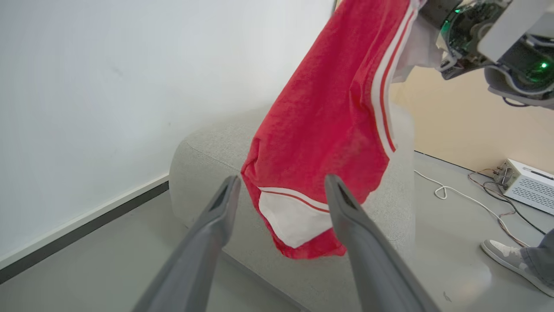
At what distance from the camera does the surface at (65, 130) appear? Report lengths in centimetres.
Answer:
45.6 centimetres
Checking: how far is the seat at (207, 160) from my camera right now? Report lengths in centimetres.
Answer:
46.0 centimetres
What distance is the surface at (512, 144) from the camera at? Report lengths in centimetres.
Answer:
118.5 centimetres
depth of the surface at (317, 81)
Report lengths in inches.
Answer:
8.6 inches
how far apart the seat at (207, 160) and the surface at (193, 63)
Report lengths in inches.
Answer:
15.9 inches
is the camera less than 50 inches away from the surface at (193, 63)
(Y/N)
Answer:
Y
